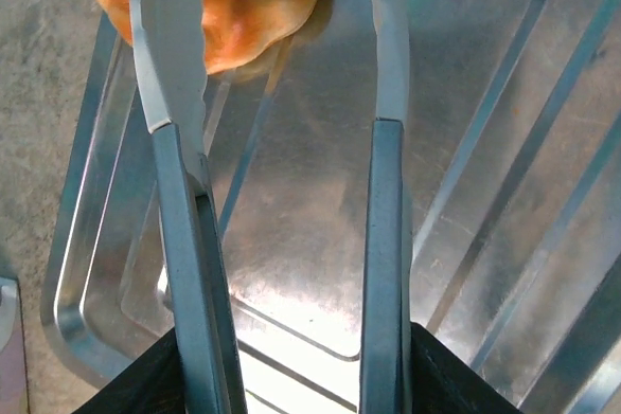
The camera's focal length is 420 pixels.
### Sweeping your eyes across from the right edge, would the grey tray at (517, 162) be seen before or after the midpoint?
Before

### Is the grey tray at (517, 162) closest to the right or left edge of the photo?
Right

